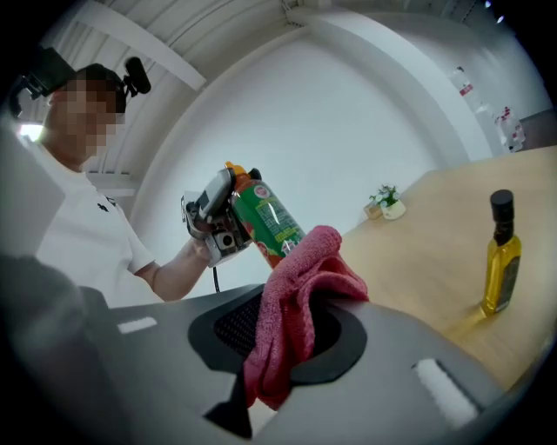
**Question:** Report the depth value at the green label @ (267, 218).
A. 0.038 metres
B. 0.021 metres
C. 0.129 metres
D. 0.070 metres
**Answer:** C

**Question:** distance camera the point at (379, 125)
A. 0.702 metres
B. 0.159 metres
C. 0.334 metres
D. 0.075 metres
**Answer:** A

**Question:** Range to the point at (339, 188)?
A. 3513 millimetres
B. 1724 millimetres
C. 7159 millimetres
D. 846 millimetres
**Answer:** D

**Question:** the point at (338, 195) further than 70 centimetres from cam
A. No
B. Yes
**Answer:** B

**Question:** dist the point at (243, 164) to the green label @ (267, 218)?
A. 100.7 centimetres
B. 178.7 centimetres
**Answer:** A

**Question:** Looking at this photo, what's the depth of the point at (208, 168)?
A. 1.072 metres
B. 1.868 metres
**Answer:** A

